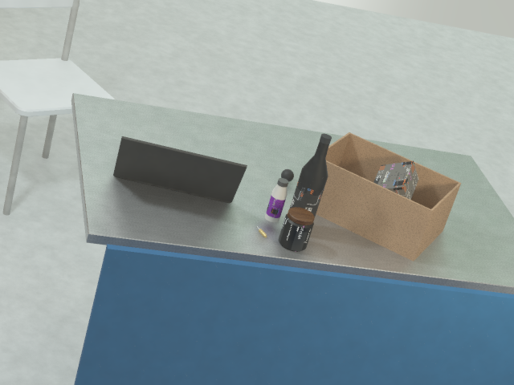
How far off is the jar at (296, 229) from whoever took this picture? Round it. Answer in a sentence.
I'd say 3.3 m.

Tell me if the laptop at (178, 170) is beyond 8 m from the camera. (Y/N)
N.

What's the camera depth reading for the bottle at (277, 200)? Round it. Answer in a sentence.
The depth is 3.4 m.

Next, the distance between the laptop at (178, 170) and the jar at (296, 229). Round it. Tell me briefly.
Looks like 0.4 m.

